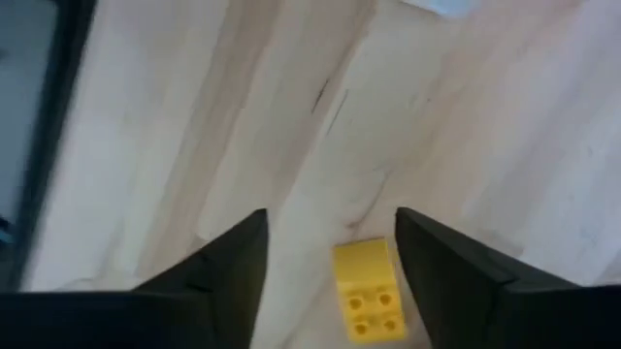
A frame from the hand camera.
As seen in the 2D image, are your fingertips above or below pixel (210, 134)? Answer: Below
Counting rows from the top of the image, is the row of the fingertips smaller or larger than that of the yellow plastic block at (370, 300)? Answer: Smaller
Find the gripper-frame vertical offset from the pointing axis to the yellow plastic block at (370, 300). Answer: 6.8 centimeters down
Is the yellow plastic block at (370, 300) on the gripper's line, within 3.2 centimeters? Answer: No
